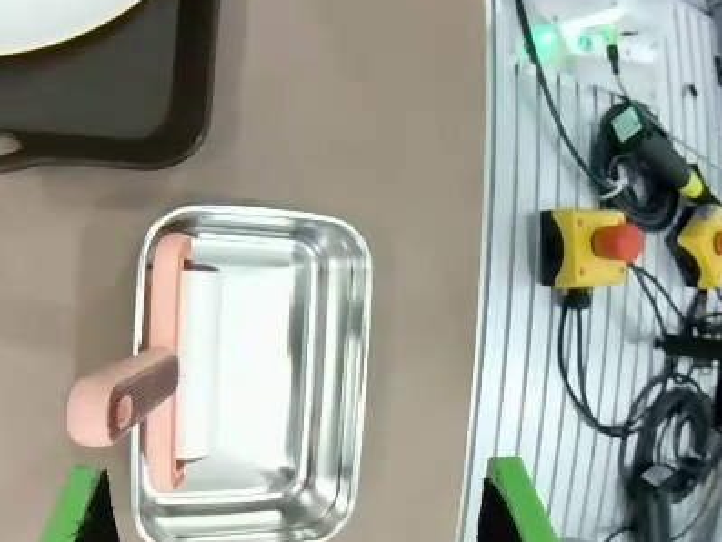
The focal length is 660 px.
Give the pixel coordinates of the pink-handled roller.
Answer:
(182,393)

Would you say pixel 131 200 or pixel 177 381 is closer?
pixel 177 381

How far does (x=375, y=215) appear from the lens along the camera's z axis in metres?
0.428

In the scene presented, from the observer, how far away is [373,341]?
1.406ft

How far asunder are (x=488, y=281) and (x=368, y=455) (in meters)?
0.278

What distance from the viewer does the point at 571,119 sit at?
2.297 ft

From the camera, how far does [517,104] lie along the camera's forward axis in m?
0.666

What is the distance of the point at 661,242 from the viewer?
779 mm

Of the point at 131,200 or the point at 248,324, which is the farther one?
the point at 248,324

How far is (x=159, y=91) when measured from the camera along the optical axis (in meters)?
0.359

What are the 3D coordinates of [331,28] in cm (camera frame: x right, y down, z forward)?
(-1.6, -15.8, 41.2)

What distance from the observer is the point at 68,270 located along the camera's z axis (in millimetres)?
342

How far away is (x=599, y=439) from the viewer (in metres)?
0.733

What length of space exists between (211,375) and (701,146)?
2.519 ft

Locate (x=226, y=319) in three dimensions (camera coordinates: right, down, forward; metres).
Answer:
(-0.079, 0.028, 0.384)

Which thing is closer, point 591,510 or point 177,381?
point 177,381

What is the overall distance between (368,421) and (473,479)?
0.270 meters

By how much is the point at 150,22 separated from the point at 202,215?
0.428 ft
